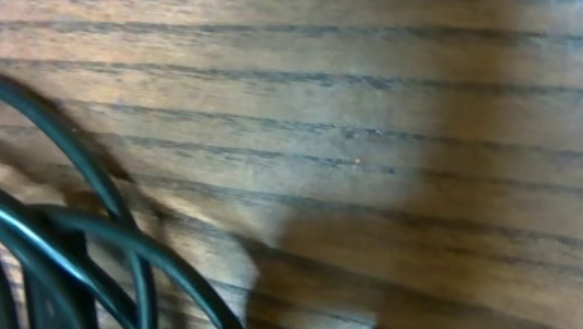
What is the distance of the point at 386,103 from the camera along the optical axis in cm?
8.2

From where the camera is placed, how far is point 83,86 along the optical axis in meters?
0.098

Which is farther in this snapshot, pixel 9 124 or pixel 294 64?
pixel 9 124

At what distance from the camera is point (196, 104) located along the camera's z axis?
0.301ft

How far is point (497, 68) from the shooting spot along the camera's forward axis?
76 millimetres

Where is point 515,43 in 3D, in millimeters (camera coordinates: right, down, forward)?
(34, -18, 74)

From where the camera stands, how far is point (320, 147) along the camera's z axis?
87mm

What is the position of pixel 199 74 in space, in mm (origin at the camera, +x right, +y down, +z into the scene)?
(-16, -16, 90)

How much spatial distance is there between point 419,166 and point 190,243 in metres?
0.048

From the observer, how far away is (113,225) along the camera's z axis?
0.309 ft

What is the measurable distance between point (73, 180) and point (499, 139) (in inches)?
3.30

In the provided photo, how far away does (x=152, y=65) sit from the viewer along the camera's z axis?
0.303 ft

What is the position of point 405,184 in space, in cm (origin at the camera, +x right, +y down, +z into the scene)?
(2.0, 0.4, 8.4)

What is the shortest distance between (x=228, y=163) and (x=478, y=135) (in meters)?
0.045

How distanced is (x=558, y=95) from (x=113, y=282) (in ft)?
0.286

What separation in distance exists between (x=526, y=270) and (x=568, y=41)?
38 mm

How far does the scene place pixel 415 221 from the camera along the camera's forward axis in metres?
0.085

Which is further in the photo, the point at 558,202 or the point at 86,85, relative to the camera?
the point at 86,85

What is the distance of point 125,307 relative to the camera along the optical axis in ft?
0.318

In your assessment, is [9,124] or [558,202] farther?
[9,124]

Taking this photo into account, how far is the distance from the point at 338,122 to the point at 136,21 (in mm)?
41
